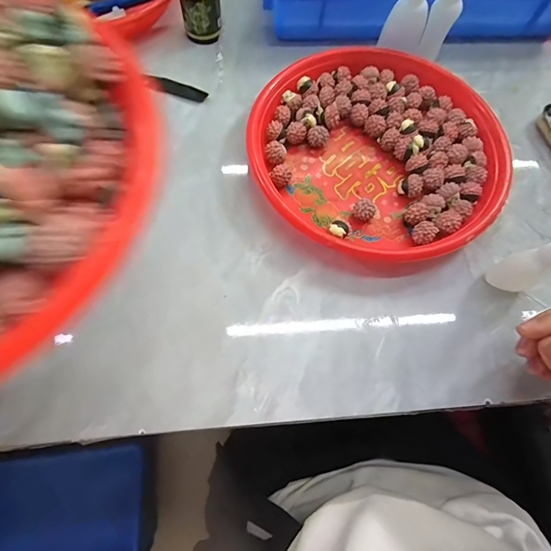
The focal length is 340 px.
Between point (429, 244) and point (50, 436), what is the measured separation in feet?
1.054

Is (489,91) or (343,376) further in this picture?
(489,91)

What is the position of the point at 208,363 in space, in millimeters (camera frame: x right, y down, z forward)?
(-51, 67, 263)

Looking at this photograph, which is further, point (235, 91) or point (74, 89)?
point (235, 91)

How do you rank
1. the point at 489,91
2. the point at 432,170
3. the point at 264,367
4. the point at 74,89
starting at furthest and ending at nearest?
the point at 489,91, the point at 432,170, the point at 264,367, the point at 74,89

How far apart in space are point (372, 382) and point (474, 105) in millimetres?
287

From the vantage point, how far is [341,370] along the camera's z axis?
0.270 metres

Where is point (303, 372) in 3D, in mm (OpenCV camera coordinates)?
(21, 75, 266)

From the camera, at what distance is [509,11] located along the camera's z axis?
39.6 centimetres

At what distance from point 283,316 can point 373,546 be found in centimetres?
17.5

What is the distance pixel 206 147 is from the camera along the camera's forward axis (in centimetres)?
34.1

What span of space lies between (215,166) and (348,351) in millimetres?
212

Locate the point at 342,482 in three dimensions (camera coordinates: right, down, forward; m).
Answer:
(0.065, 0.203, 0.337)

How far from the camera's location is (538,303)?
295mm

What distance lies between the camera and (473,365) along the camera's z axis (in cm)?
27.3

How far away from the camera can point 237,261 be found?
0.294 metres

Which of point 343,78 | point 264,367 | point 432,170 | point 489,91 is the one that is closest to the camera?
point 264,367

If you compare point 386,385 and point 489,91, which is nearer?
point 386,385

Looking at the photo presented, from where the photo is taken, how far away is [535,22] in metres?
0.377

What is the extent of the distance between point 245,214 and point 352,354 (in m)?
0.153

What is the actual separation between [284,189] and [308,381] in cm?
17.0

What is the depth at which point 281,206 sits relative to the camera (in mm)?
286

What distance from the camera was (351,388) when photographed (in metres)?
0.265
